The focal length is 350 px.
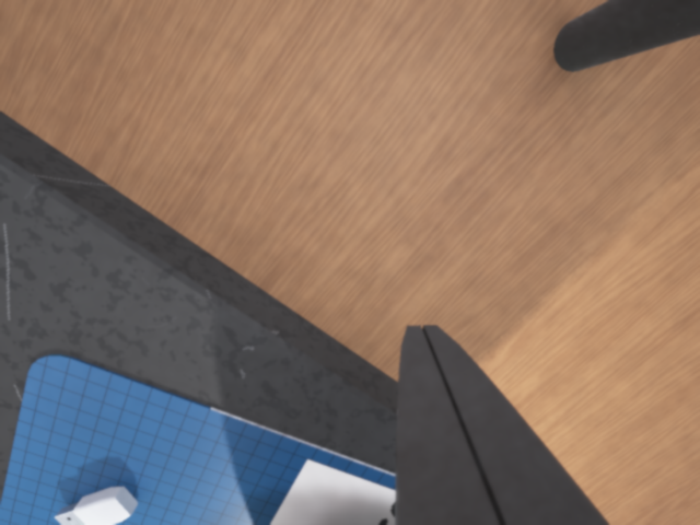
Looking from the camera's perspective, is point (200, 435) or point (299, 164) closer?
point (200, 435)

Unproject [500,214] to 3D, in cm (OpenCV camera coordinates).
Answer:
(32.9, -10.4, 76.7)

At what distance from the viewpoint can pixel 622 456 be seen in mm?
998

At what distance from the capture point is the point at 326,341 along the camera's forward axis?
0.16 metres

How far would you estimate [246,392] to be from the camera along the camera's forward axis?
144 mm

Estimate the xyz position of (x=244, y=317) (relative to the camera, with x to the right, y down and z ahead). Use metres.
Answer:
(-0.040, 0.021, 0.134)

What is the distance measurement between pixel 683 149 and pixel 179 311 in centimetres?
98.7

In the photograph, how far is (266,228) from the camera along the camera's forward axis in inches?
30.57

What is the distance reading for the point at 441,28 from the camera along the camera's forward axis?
651 mm

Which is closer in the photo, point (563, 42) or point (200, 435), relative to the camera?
point (200, 435)

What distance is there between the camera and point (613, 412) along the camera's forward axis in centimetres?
94.6

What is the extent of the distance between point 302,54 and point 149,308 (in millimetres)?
675

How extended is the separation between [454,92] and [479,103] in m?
0.06

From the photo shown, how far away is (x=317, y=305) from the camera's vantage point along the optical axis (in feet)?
2.75

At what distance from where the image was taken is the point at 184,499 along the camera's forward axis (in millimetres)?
163

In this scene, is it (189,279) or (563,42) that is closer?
(189,279)

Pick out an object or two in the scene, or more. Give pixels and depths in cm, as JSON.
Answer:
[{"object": "USB stick", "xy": [100, 508], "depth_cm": 15.4}]

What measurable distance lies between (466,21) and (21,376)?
787 millimetres
